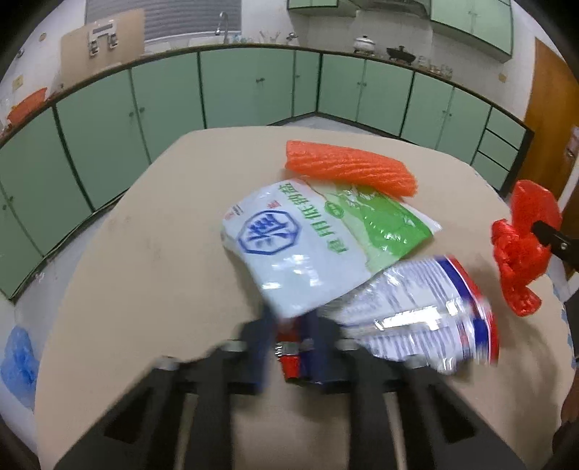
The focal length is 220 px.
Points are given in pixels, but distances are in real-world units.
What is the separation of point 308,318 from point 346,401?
5.1cm

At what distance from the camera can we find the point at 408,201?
208 millimetres

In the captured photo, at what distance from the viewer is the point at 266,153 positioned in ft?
0.859

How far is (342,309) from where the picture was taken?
0.382 feet

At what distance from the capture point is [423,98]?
4.287ft

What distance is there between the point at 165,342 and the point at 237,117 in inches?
64.66

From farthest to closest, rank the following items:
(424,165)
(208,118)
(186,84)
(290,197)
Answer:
(208,118), (186,84), (424,165), (290,197)

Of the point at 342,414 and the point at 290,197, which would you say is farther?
the point at 290,197

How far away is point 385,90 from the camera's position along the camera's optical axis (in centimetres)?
148.2

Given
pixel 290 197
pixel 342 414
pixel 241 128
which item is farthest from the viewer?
pixel 241 128

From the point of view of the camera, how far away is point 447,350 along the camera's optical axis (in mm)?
91

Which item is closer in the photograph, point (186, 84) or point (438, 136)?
point (186, 84)

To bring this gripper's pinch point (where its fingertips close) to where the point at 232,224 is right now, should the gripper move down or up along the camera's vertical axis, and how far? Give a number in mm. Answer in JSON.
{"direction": "up", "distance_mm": 49}

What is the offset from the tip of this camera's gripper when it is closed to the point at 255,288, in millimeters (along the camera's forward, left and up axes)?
(6, 21, 8)

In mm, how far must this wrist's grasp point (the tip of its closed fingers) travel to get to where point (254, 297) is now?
21

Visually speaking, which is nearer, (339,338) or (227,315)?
(339,338)

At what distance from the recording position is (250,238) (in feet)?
0.430

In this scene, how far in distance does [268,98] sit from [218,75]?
0.529 metres

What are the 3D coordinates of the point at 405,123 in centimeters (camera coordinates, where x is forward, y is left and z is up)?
(157.5, -104.3, 110.2)

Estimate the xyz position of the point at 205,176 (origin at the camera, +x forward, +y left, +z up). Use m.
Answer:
(0.224, 0.092, 0.077)

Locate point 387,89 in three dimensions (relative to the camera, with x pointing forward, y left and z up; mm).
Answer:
(1461, -872, 1392)

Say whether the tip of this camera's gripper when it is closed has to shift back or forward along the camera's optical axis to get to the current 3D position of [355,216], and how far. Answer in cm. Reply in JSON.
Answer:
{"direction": "forward", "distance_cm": 2.0}

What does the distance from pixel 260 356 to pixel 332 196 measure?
4.81 inches

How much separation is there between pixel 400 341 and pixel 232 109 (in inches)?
64.46

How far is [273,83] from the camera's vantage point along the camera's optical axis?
4.650 feet

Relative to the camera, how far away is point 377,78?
1449 mm

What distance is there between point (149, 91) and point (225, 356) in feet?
4.406
